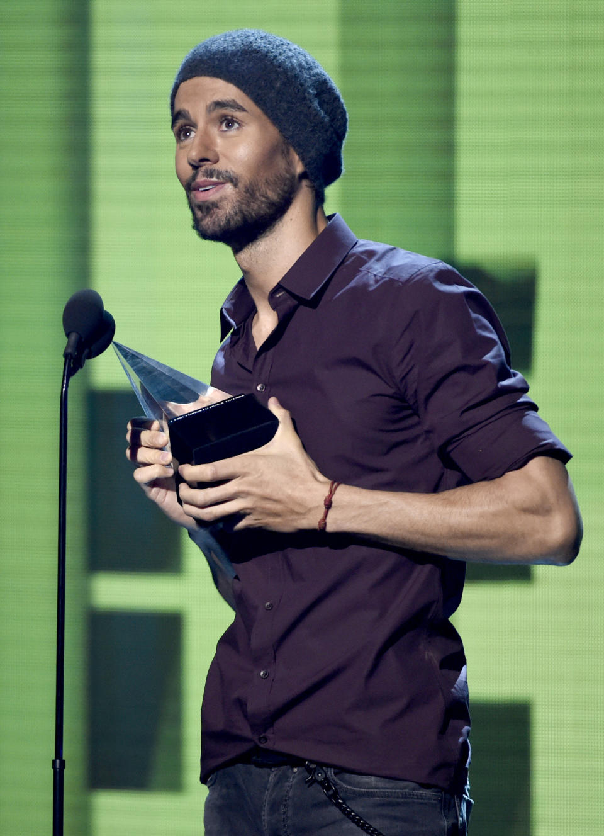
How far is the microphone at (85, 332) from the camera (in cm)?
709.1
